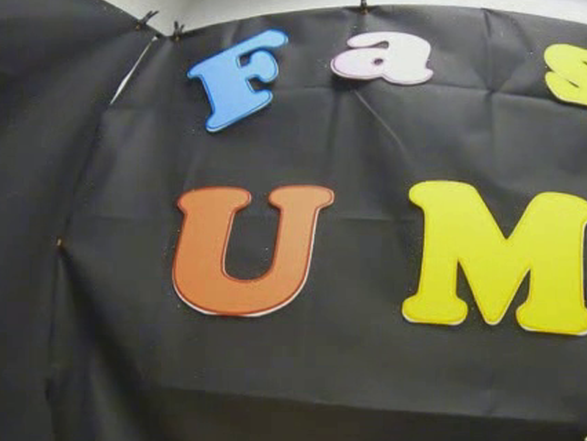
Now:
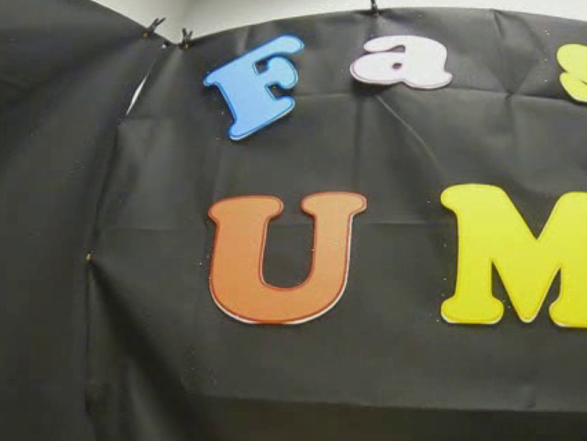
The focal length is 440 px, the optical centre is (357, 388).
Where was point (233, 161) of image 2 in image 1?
[207, 153]
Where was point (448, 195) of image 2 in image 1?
[417, 191]
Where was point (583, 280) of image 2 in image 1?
[554, 283]
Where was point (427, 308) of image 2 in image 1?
[389, 305]
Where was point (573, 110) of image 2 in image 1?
[557, 110]
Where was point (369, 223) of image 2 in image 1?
[336, 218]
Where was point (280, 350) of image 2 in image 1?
[237, 343]
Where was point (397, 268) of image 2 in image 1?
[361, 263]
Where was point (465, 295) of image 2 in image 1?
[428, 294]
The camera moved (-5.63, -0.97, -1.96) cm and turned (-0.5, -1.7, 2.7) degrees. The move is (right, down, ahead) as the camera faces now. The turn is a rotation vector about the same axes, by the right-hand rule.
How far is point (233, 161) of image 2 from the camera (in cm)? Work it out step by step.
Same point in image 1: (207, 153)
Lens distortion: too large to triangulate
Estimated depth ~ 79.7 cm
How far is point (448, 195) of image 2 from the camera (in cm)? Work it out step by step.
Same point in image 1: (417, 191)
Lens distortion: too large to triangulate
Estimated depth ~ 72.6 cm
